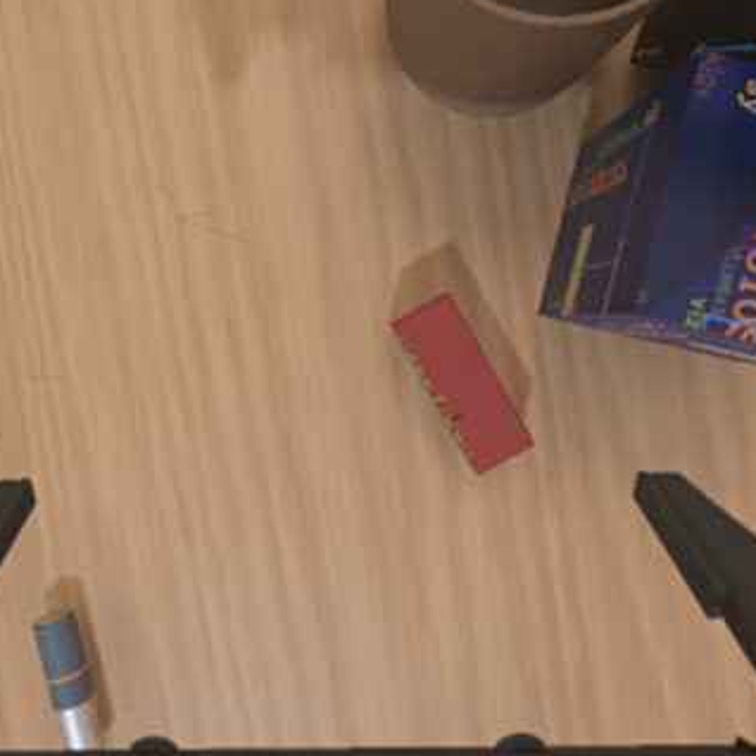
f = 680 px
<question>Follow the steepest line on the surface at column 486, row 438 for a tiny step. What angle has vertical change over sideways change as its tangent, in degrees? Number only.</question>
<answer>0</answer>
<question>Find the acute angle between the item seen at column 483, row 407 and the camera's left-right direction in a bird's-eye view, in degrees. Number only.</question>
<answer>60</answer>
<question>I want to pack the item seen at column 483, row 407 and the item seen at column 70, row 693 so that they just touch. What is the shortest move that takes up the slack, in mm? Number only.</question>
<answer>148</answer>
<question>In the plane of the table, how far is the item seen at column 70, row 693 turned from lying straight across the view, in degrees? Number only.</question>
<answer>77</answer>
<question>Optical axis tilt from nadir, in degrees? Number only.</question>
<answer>5</answer>
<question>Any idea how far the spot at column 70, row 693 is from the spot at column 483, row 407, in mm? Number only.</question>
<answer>173</answer>
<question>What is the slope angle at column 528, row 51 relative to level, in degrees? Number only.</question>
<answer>90</answer>
